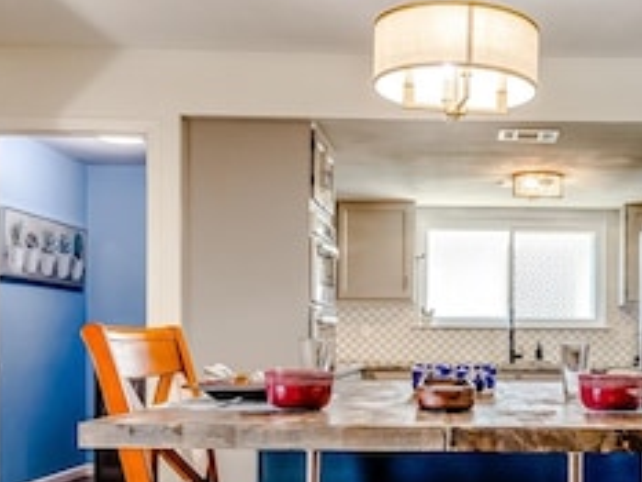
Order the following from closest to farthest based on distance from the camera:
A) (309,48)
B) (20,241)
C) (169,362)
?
(169,362), (309,48), (20,241)

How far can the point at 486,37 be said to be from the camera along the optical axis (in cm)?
224

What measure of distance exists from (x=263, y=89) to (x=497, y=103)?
1.95 m

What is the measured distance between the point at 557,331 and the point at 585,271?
580 millimetres

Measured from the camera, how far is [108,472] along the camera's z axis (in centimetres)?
549

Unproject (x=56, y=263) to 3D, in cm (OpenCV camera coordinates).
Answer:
(-165, 18, 614)

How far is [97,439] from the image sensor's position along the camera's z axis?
61.1 inches

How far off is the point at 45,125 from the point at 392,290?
2.97m

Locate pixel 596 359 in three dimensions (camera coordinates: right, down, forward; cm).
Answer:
(219, 93, 647)

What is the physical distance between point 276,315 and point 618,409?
2.99 metres

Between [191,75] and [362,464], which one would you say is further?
[191,75]

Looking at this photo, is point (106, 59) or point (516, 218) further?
point (516, 218)

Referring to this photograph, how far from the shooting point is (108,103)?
449 centimetres

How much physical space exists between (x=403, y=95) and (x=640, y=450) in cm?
160

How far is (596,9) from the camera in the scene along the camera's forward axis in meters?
3.49

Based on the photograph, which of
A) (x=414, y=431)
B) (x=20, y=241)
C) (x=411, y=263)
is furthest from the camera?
(x=411, y=263)

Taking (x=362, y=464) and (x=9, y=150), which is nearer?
(x=362, y=464)

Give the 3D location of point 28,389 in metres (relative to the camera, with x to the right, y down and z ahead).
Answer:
(-1.79, 0.98, 5.91)

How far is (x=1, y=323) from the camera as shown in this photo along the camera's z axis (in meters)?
5.57

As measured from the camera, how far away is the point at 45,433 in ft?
19.9

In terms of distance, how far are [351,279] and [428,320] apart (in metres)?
0.76

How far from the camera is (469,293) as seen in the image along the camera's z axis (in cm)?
716

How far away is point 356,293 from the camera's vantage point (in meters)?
6.74
